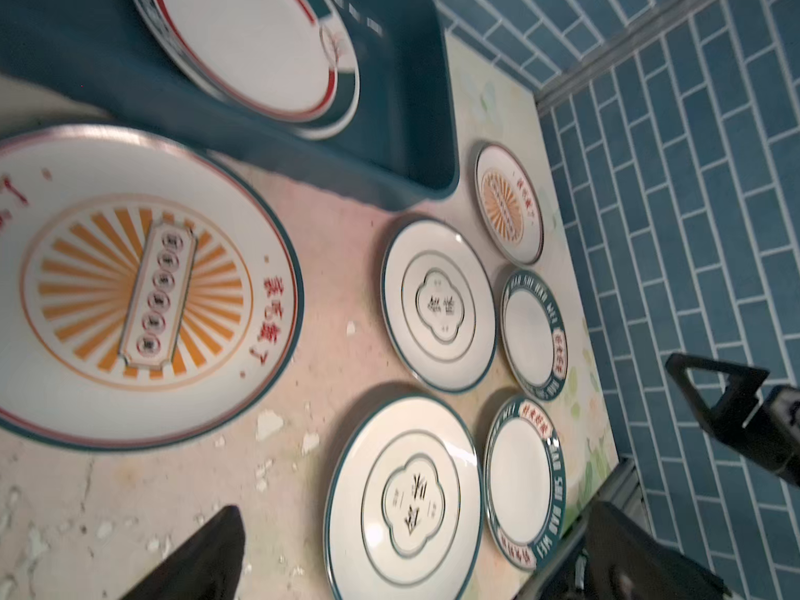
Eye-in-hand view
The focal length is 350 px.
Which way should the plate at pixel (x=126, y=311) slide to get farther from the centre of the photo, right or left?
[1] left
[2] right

1

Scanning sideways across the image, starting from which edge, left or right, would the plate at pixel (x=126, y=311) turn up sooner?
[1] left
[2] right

1

